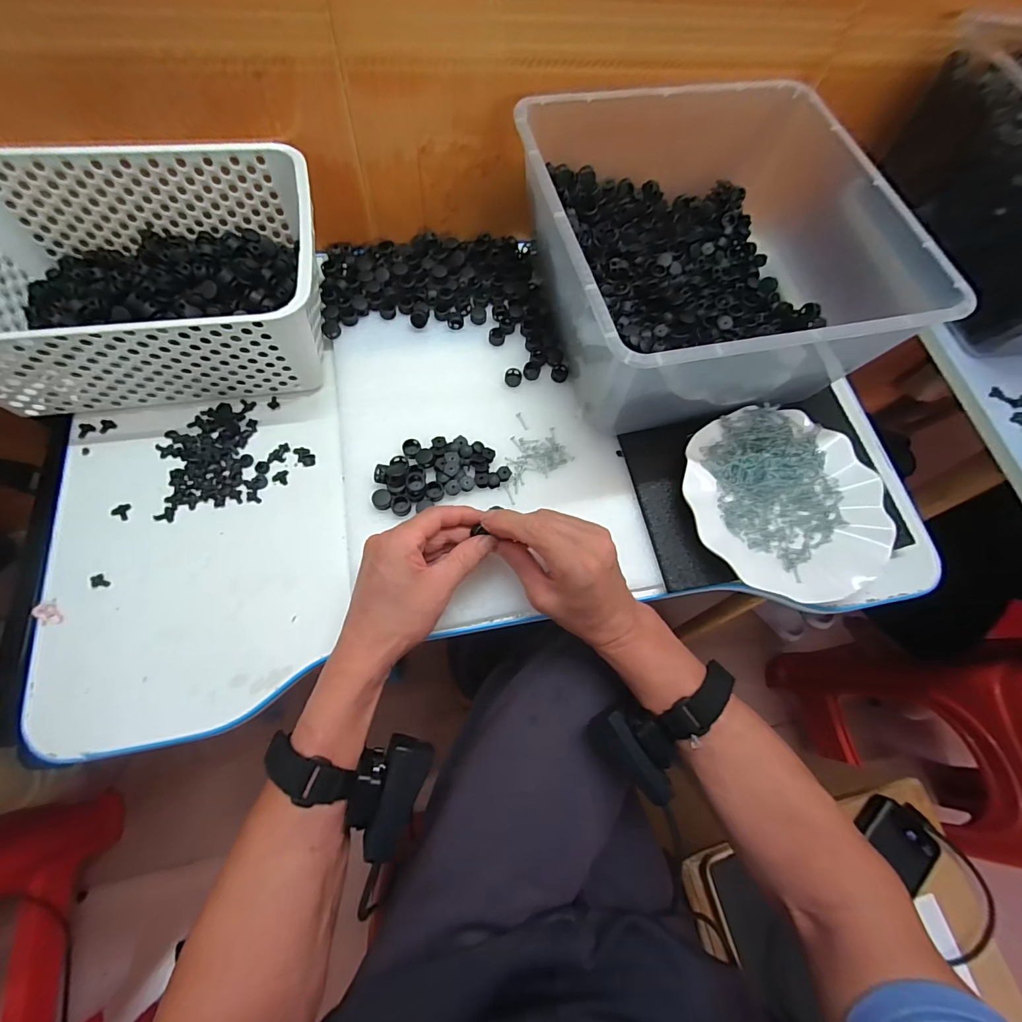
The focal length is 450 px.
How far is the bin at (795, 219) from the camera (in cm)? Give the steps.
Edges: (569, 373), (976, 297)
Real size ≈ 39.6 cm
Size in the image = sqrt((976 - 569)^2 + (373 - 297)^2) = 414 px
Distance = focal length * real size / size in the image = 450 * 39.6 / 414 = 43.0 cm
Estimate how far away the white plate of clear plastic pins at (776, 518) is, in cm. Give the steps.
Edges: (684, 499), (885, 499)
Real size ≈ 18.3 cm
Size in the image = 885 - 684 = 201 px
Distance = focal length * real size / size in the image = 450 * 18.3 / 201 = 41.0 cm
